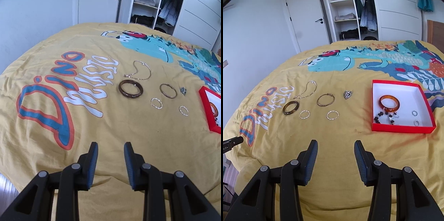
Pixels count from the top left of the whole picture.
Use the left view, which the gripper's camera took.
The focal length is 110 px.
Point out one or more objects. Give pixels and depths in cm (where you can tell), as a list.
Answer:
- gold chain (140, 69)
- silver brooch (183, 90): 36.9 cm
- dark brown bangle (130, 88)
- thin gold bangle (168, 90)

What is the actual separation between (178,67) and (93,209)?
2.097 ft

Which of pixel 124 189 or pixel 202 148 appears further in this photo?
pixel 202 148

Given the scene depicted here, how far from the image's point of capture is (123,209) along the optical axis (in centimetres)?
12.6

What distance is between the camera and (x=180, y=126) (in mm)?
268

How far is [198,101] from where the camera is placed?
34.6cm

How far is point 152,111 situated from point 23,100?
36.7 centimetres

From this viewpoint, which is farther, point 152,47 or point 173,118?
point 152,47

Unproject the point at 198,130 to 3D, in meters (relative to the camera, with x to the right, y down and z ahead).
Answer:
(0.273, 0.059, 0.264)

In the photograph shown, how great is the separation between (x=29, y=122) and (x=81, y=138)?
0.134 meters

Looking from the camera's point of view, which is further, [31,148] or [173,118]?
[173,118]

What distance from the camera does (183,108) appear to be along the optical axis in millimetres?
313

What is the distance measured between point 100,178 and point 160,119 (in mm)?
207

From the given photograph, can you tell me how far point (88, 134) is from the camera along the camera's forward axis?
0.222 metres

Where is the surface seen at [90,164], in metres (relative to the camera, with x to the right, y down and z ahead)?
(-0.016, 0.042, 0.079)

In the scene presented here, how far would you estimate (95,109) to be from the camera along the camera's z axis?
10.34 inches

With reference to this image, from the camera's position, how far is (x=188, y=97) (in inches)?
13.83

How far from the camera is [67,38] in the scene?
56.1cm
